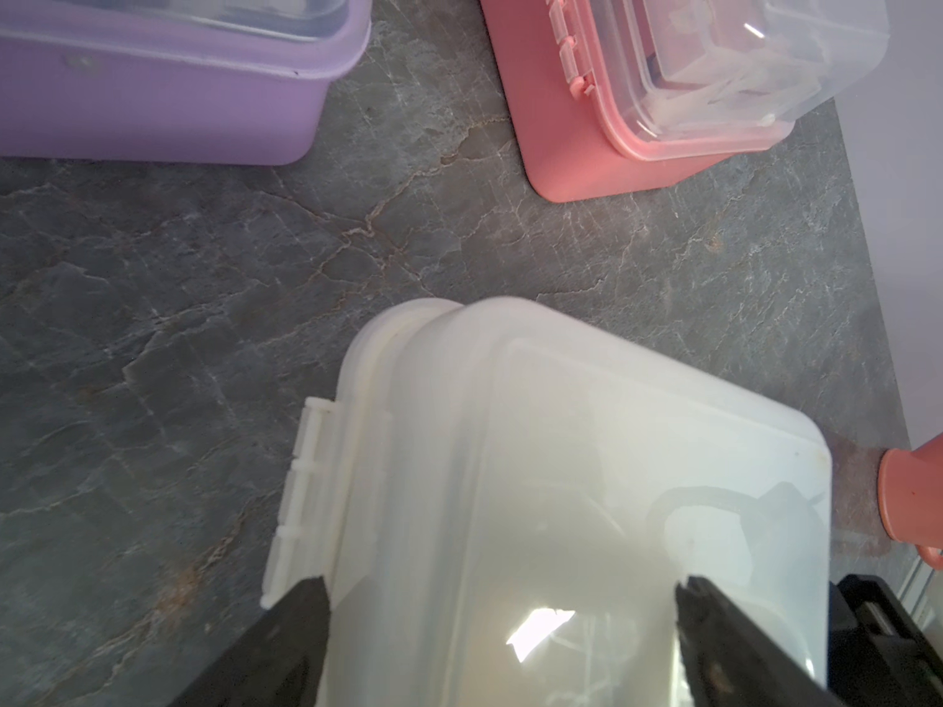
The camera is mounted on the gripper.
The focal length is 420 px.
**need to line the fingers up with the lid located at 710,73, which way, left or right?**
For the lid located at 710,73, it's right.

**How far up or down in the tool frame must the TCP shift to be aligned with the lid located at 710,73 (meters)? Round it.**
The up/down move of the end effector in its own frame that lines it up with the lid located at 710,73 is 0.11 m up.

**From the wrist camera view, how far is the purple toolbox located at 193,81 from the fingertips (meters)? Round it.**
Around 0.15 m to the purple toolbox located at 193,81.

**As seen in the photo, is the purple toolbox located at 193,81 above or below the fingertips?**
The purple toolbox located at 193,81 appears above the fingertips in the photo.

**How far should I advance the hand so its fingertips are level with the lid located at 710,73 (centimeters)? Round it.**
Still 14 cm.

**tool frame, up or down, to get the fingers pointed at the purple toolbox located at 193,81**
In the gripper's own frame, the vertical direction toward the purple toolbox located at 193,81 is up.

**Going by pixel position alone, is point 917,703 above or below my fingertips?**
Point 917,703 appears below the fingertips in the picture.

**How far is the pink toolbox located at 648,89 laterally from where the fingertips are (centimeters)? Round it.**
6 cm to the right, more or less.

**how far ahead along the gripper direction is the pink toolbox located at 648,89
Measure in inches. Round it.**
Estimated 6 in.

